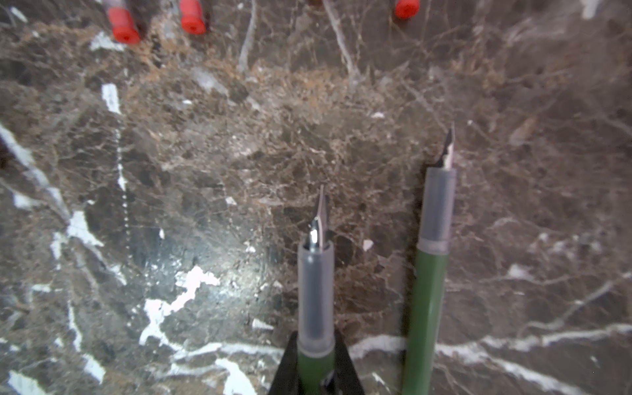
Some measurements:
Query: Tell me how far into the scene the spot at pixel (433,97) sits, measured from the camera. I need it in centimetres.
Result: 8.8 centimeters
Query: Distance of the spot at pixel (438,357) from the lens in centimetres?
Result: 10.3 centimeters
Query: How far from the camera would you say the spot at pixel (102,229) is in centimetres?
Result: 10.0 centimeters
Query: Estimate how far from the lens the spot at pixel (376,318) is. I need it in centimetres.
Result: 10.1 centimeters
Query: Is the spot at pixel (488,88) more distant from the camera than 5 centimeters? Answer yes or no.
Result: Yes
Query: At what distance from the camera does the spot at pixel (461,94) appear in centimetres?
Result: 8.8 centimeters
